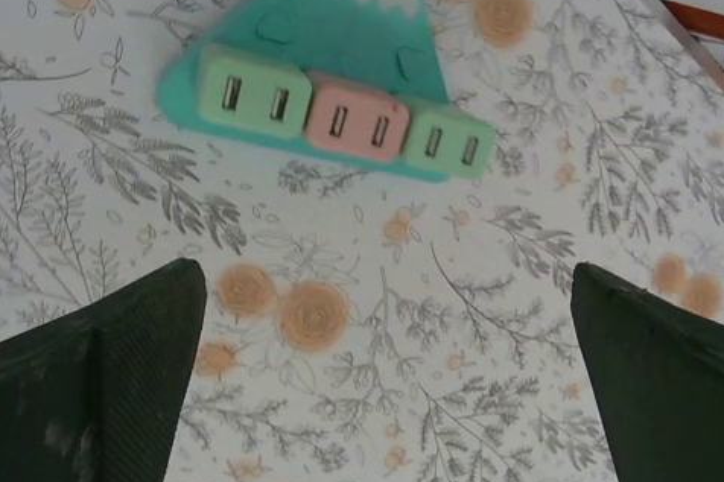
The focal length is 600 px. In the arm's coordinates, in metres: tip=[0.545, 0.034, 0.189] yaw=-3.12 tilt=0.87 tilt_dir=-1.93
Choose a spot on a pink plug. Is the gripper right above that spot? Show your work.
Pink plug: pixel (358, 120)
Spot straight below the gripper: (254, 210)
Error right in the image: about 0.026 m
Error up in the image: about 0.041 m
Image right, in the arm's axes = (cos(yaw), sin(yaw)) = (cos(-3.12), sin(-3.12)) = (-1.000, -0.022)
Image up, in the arm's axes = (-sin(yaw), cos(yaw)) = (0.022, -1.000)
Move = error right * image right + error up * image up = 0.026 * (-1.000, -0.022) + 0.041 * (0.022, -1.000) = (-0.025, -0.042) m
Goal = tip + move = (0.545, 0.034) + (-0.025, -0.042) = (0.520, -0.008) m
Distance to move = sqrt((-0.025)^2 + (-0.042)^2) = 0.049 m
Lined up (within 0.02 m)? 0.049 >= 0.02, so no
